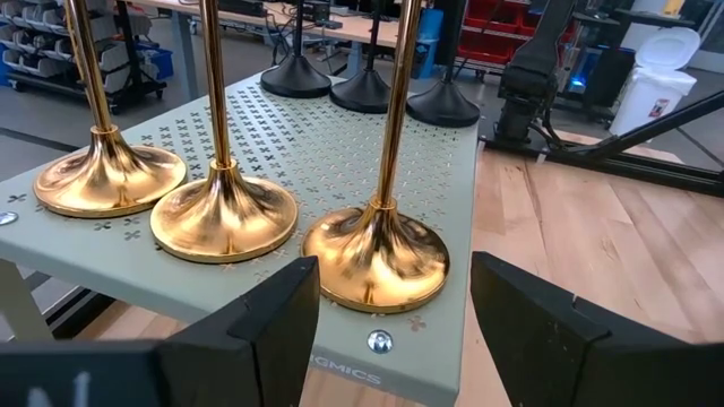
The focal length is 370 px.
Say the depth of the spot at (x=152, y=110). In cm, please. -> It's 260.7 cm away.
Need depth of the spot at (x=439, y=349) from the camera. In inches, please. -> I'd say 5.2 in.
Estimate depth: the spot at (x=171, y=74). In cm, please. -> Around 306.7 cm.
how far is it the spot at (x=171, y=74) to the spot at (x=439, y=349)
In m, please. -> 3.571 m
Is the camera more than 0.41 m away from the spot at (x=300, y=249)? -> No
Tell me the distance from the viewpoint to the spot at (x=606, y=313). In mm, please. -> It's roughly 67 mm from the lens.
